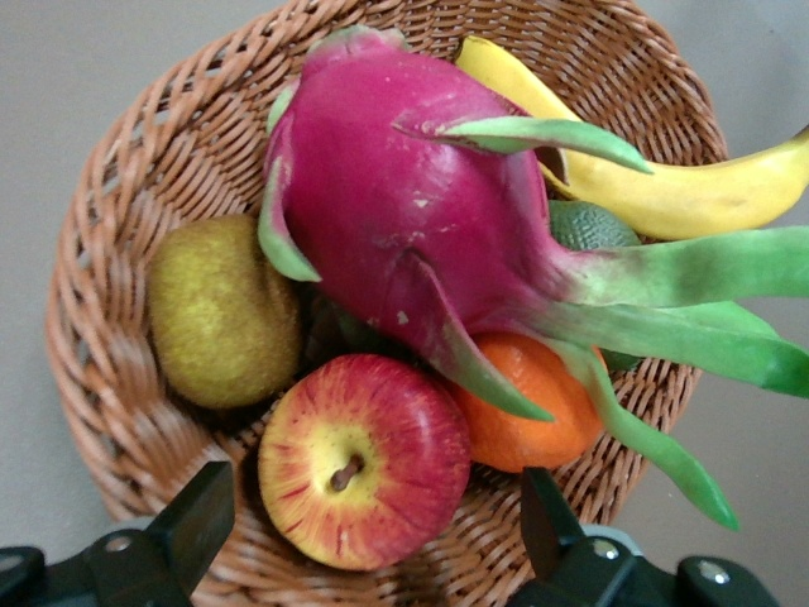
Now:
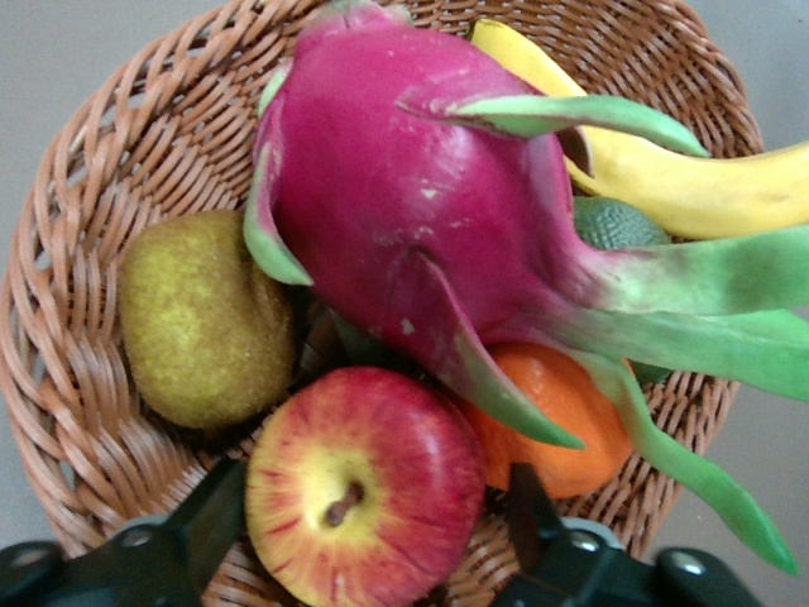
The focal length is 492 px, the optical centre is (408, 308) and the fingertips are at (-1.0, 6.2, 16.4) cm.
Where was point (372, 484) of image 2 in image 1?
[371, 454]
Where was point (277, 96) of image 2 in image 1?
[286, 114]
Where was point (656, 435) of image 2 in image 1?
[622, 414]
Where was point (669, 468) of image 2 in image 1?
[632, 442]
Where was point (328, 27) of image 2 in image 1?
[331, 53]
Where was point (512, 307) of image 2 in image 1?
[494, 301]
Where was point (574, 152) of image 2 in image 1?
[551, 162]
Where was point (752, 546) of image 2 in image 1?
[702, 508]
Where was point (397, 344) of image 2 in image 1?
[393, 333]
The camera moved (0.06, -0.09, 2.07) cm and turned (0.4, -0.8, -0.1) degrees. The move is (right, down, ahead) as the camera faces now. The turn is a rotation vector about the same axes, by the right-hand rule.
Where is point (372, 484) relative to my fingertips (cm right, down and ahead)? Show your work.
In image 1: (371, 454)
Lens distortion: small
Corrected for the turn = (371, 454) rotated by (-0.4, 0.8, 0.1) degrees = (378, 458)
Disparity in y = 458 - 484 = -26 px
Pixels from centre = 458 - 308 = 150 px
Depth = (focal length * move down - pixels from centre * move ahead) / disparity = (492 * (-0.09) - 150 * 2.07) / (-26) = (-44.28 - 310.5) / (-26) = -354.78 / (-26) = 13.6 cm
Right of the camera = (x - centre x) * depth / focal length = (372 - 408) * 13.6 / 492 = -1.0 cm
Down from the camera = (y - centre y) * depth / focal length = (484 - 308) * 13.6 / 492 = 4.9 cm
From the fingertips = (right, down, depth) - fingertips = (-1.0, 4.9, 13.6) - (-1.0, 6.2, 16.4) = (0.0, -1.3, -2.8) cm
Is that point where the fingertips would close? maybe
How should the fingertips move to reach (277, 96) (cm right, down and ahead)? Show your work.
In image 1: (286, 114)
Lens distortion: small
Corrected for the turn = (286, 114) rotated by (-0.4, 0.8, 0.1) degrees = (294, 118)
Disparity in y = 118 - 96 = 22 px
Pixels from centre = 118 - 308 = -190 px
Depth = (focal length * move down - pixels from centre * move ahead) / disparity = (492 * (-0.09) - (-190) * 2.07) / 22 = (-44.28 - (-393.3)) / 22 = 349.02 / 22 = 15.9 cm
Right of the camera = (x - centre x) * depth / focal length = (277 - 408) * 15.9 / 492 = -4.2 cm
Down from the camera = (y - centre y) * depth / focal length = (96 - 308) * 15.9 / 492 = -6.9 cm
From the fingertips = (right, down, depth) - fingertips = (-4.2, -6.9, 15.9) - (-1.0, 6.2, 16.4) = (-3.2, -13.1, -0.5) cm
Is that point where the fingertips would close? no
